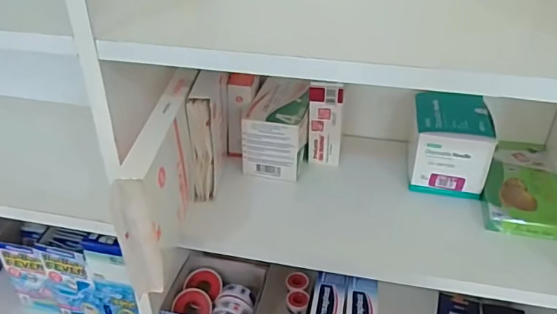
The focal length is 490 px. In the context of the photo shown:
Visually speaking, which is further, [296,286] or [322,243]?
[296,286]

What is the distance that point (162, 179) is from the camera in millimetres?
442

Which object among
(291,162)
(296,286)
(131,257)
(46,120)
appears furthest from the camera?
(46,120)

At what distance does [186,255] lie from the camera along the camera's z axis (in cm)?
71.6

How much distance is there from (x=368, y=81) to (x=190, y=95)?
19.4 cm

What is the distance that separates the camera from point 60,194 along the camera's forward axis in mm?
1109

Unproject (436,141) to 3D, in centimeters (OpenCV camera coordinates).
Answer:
(18.1, -1.8, 55.9)

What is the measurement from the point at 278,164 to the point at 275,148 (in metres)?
0.02

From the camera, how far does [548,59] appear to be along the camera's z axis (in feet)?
1.93

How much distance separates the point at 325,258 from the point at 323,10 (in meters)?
0.33

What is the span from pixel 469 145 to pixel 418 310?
25.9 centimetres

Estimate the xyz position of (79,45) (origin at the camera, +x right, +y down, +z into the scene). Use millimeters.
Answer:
(-175, -98, 427)

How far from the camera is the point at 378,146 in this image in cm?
71.4

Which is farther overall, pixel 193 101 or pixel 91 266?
pixel 91 266

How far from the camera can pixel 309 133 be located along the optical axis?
0.63 meters

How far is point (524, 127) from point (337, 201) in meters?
0.28

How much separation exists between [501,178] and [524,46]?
0.540ft

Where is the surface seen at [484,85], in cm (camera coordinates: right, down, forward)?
(20.8, -7.2, 49.4)

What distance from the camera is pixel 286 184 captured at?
25.33 inches

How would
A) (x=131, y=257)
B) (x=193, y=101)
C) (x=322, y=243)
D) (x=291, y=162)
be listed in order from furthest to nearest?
(x=322, y=243) > (x=291, y=162) > (x=193, y=101) > (x=131, y=257)

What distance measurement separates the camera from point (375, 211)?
0.65 metres

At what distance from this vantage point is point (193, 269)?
0.73 meters

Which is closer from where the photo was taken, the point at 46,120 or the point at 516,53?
the point at 516,53
